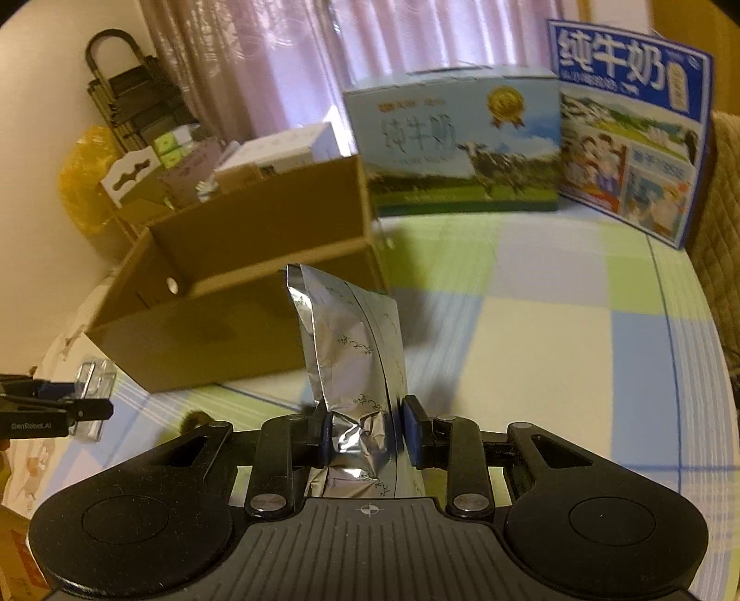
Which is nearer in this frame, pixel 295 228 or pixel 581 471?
pixel 581 471

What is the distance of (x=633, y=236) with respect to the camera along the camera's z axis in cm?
36.4

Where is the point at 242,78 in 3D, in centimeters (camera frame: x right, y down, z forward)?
(-60.0, -112.5, 124.4)

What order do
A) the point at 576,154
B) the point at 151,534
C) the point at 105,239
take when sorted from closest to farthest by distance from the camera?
the point at 151,534
the point at 576,154
the point at 105,239

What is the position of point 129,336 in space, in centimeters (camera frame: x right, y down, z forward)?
(-25.1, 1.9, 29.6)

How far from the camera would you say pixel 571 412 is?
25.3 cm

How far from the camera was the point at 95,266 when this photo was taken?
1283mm

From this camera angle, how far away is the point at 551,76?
0.288 meters

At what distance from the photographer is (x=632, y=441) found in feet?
0.704

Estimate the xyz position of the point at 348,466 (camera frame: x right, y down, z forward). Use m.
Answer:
(-0.007, 0.049, 0.107)

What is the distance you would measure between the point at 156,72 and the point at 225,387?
6.371 ft

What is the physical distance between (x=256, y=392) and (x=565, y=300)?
13.62 inches

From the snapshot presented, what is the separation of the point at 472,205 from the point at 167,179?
102.7 cm

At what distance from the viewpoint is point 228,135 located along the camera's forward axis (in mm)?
1485

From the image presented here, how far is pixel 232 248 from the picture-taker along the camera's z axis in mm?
475

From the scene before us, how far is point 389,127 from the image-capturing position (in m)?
0.394

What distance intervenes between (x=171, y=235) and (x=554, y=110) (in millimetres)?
549

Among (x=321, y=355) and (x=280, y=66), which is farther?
(x=280, y=66)

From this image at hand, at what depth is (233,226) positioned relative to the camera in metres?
0.450

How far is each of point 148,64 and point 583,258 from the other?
2.121 metres

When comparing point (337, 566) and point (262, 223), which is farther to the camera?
point (262, 223)

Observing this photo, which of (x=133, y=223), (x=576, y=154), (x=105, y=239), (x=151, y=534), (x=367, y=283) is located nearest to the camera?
(x=151, y=534)
